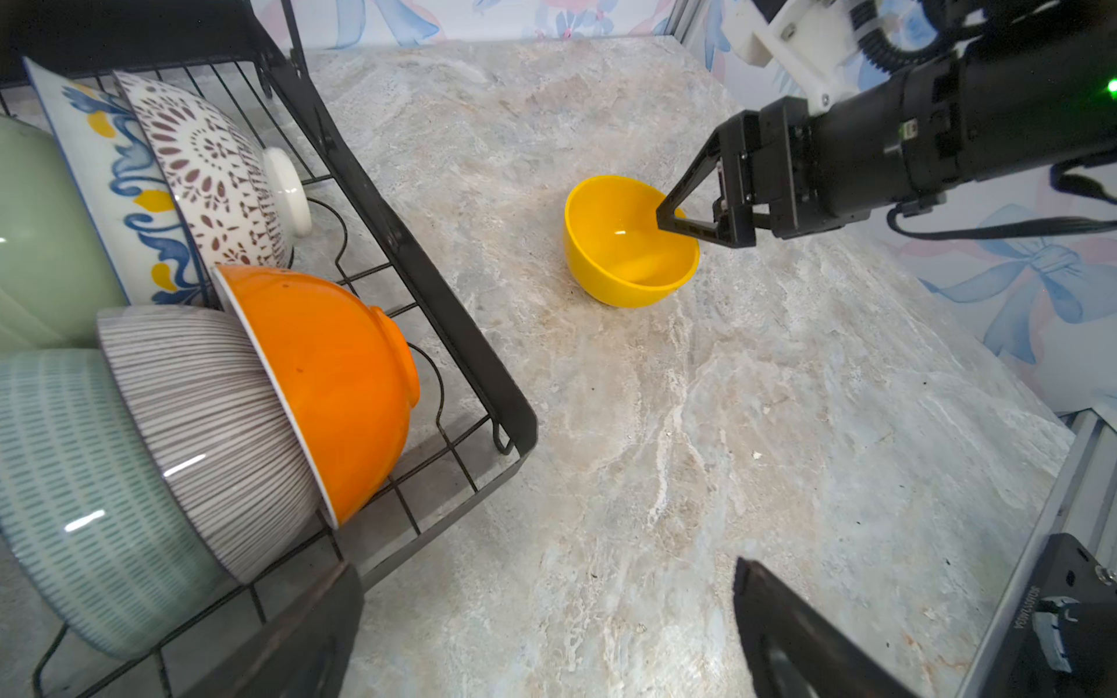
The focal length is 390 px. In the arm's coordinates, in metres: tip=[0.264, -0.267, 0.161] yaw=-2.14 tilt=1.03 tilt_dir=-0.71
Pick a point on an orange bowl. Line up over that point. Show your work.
Orange bowl: pixel (331, 347)
Going straight down, the gripper lands at: (490, 593)
Gap right in the image ≈ -0.075 m
Gap up in the image ≈ 0.071 m
Image right, in the arm's axes = (cos(yaw), sin(yaw)) = (cos(-2.14), sin(-2.14)) = (-0.539, -0.842)
Image up, in the arm's axes = (-sin(yaw), cos(yaw)) = (0.842, -0.539)
Move = gap right * image right + gap up * image up = -0.075 * (-0.539, -0.842) + 0.071 * (0.842, -0.539) = (0.100, 0.025) m
Goal = tip + move = (0.264, -0.267) + (0.100, 0.025) = (0.364, -0.242) m
Distance to move = sqrt(0.100^2 + 0.025^2) = 0.103 m
Lined up before the move (within 0.02 m)? 0.103 >= 0.02, so no
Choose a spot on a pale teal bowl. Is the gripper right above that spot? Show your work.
Pale teal bowl: pixel (122, 568)
Going straight down, the gripper lands at: (490, 593)
Gap right in the image ≈ -0.116 m
Gap up in the image ≈ 0.003 m
Image right, in the arm's axes = (cos(yaw), sin(yaw)) = (cos(-2.14), sin(-2.14)) = (-0.539, -0.842)
Image up, in the arm's axes = (-sin(yaw), cos(yaw)) = (0.842, -0.539)
Move = gap right * image right + gap up * image up = -0.116 * (-0.539, -0.842) + 0.003 * (0.842, -0.539) = (0.065, 0.096) m
Goal = tip + move = (0.264, -0.267) + (0.065, 0.096) = (0.329, -0.171) m
Distance to move = sqrt(0.065^2 + 0.096^2) = 0.116 m
Lined up (within 0.02 m)? 0.116 >= 0.02, so no
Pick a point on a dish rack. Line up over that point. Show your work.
Dish rack: pixel (215, 52)
Going straight down, the gripper lands at: (490, 593)
Gap right in the image ≈ -0.246 m
Gap up in the image ≈ 0.345 m
Image right, in the arm's axes = (cos(yaw), sin(yaw)) = (cos(-2.14), sin(-2.14)) = (-0.539, -0.842)
Image up, in the arm's axes = (-sin(yaw), cos(yaw)) = (0.842, -0.539)
Move = gap right * image right + gap up * image up = -0.246 * (-0.539, -0.842) + 0.345 * (0.842, -0.539) = (0.423, 0.021) m
Goal = tip + move = (0.264, -0.267) + (0.423, 0.021) = (0.687, -0.246) m
Distance to move = sqrt(0.423^2 + 0.021^2) = 0.424 m
Lined up before the move (within 0.02 m)? 0.424 >= 0.02, so no
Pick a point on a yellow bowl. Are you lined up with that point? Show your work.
Yellow bowl: pixel (630, 263)
Going straight down, the gripper lands at: (490, 593)
Gap right in the image ≈ 0.103 m
Gap up in the image ≈ 0.237 m
Image right, in the arm's axes = (cos(yaw), sin(yaw)) = (cos(-2.14), sin(-2.14)) = (-0.539, -0.842)
Image up, in the arm's axes = (-sin(yaw), cos(yaw)) = (0.842, -0.539)
Move = gap right * image right + gap up * image up = 0.103 * (-0.539, -0.842) + 0.237 * (0.842, -0.539) = (0.144, -0.214) m
Goal = tip + move = (0.264, -0.267) + (0.144, -0.214) = (0.408, -0.481) m
Distance to move = sqrt(0.144^2 + (-0.214)^2) = 0.258 m
Lined up (within 0.02 m)? 0.258 >= 0.02, so no
